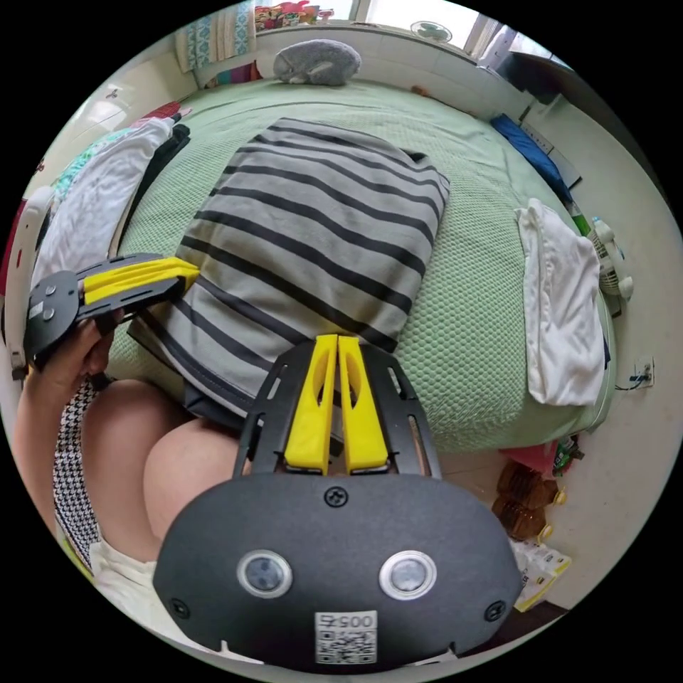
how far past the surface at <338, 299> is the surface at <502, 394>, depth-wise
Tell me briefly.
Roughly 32 mm.
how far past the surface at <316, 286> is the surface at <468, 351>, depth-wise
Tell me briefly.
Roughly 25 mm.
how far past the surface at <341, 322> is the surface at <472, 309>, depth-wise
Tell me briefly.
Roughly 28 mm.
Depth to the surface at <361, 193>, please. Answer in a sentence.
I'd estimate 158 mm.
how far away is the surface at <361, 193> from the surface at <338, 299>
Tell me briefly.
Close to 115 mm.
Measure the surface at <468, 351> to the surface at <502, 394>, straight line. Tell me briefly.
Just about 77 mm.
